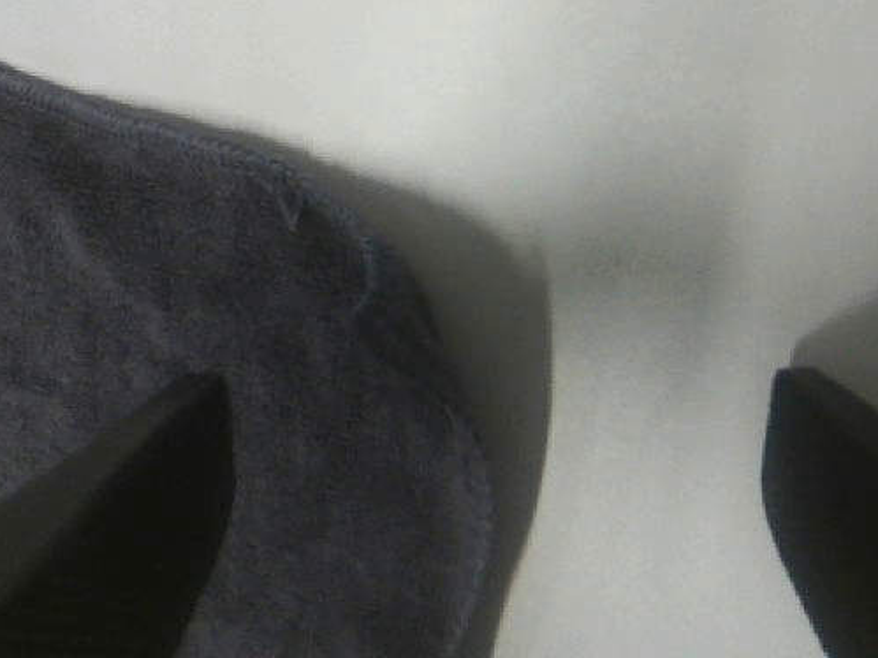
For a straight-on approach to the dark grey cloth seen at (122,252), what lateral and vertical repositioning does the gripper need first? For a straight-on approach to the dark grey cloth seen at (122,252), shift the end effector 7cm to the left and 0cm up.
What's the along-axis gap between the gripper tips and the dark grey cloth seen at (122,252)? The forward distance from the fingertips along the approach axis to the dark grey cloth seen at (122,252) is 6cm.
